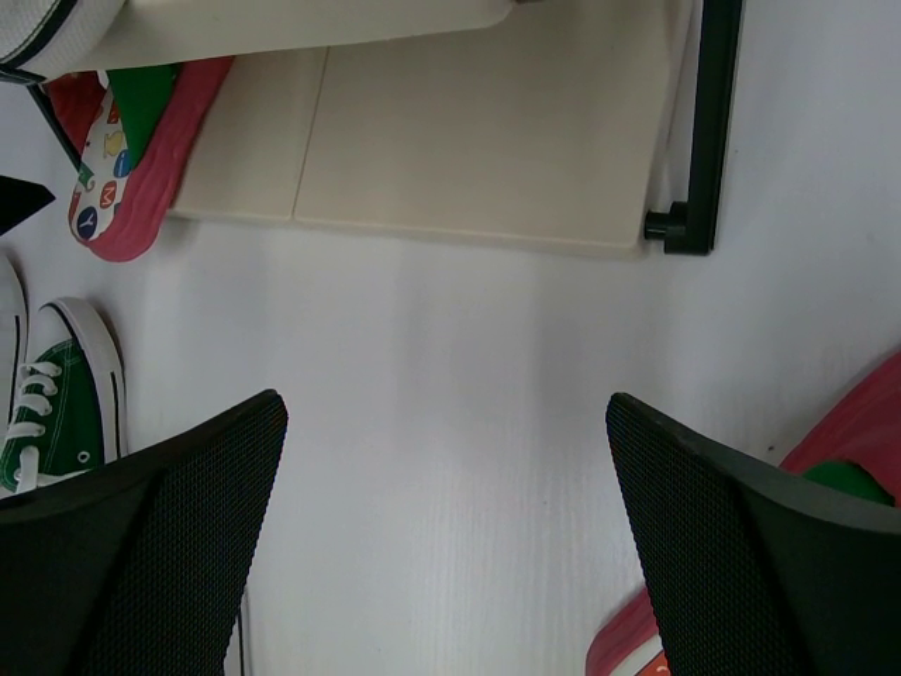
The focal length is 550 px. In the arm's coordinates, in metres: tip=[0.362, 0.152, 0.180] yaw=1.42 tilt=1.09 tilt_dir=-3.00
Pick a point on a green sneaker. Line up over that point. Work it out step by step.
Green sneaker: pixel (66, 428)
Going straight down, the gripper lands at: (594, 410)
Offset right in the image: about -0.403 m
Offset up in the image: about -0.019 m
Image right, in the arm's axes = (cos(yaw), sin(yaw)) = (cos(1.42), sin(1.42)) = (0.150, 0.989)
Image up, in the arm's axes = (-sin(yaw), cos(yaw)) = (-0.989, 0.150)
Move = offset right * image right + offset up * image up = -0.403 * (0.150, 0.989) + (-0.019) * (-0.989, 0.150) = (-0.042, -0.401) m
Goal = tip + move = (0.362, 0.152) + (-0.042, -0.401) = (0.320, -0.249) m
Length of the move = sqrt((-0.042)^2 + (-0.401)^2) = 0.403 m
Lined up to begin with (within 0.02 m)? 0.403 >= 0.02, so no
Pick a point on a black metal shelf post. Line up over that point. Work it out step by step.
Black metal shelf post: pixel (686, 228)
Going straight down, the gripper lands at: (594, 410)
Offset right in the image: about 0.052 m
Offset up in the image: about 0.085 m
Image right, in the arm's axes = (cos(yaw), sin(yaw)) = (cos(1.42), sin(1.42)) = (0.150, 0.989)
Image up, in the arm's axes = (-sin(yaw), cos(yaw)) = (-0.989, 0.150)
Move = offset right * image right + offset up * image up = 0.052 * (0.150, 0.989) + 0.085 * (-0.989, 0.150) = (-0.076, 0.064) m
Goal = tip + move = (0.362, 0.152) + (-0.076, 0.064) = (0.286, 0.216) m
Length of the move = sqrt((-0.076)^2 + 0.064^2) = 0.099 m
Lined up to begin with (within 0.02 m)? 0.099 >= 0.02, so no
